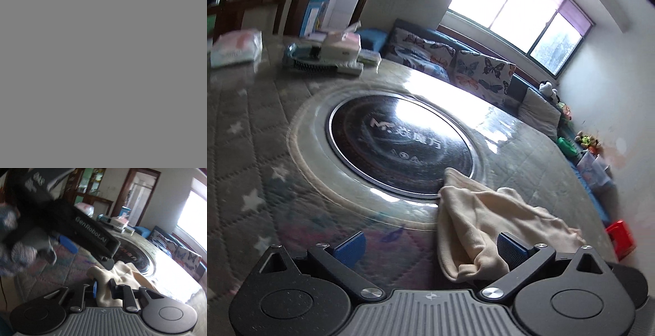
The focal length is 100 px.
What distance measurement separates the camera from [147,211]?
1871mm

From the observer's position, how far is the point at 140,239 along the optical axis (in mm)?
566

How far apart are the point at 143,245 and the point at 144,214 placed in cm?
188.4

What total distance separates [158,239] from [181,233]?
1.099 meters

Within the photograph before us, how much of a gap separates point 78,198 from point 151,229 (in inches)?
102.58

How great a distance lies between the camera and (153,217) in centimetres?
182.4

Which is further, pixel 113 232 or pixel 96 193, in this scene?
pixel 96 193

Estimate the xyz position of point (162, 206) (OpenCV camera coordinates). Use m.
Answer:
(1.293, -1.134, 1.616)

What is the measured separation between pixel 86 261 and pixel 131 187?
4254mm

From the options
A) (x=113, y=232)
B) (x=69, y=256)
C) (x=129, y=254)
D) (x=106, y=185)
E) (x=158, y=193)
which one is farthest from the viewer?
(x=106, y=185)

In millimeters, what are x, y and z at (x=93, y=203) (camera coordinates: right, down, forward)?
(-264, -1386, 2181)

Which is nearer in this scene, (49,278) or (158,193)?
(49,278)

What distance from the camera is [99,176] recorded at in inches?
95.86

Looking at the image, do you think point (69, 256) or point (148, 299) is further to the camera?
point (69, 256)

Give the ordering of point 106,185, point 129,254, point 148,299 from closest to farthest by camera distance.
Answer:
point 148,299 < point 129,254 < point 106,185

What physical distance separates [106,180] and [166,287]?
3085 mm

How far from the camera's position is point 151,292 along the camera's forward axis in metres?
0.077

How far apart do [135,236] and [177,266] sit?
33.9 centimetres

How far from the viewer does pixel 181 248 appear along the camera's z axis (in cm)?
144.5

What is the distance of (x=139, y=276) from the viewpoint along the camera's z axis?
204 mm

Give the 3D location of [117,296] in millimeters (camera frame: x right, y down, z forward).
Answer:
(15, 41, 97)

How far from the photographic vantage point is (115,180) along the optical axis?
2.044m

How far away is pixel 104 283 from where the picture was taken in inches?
5.68
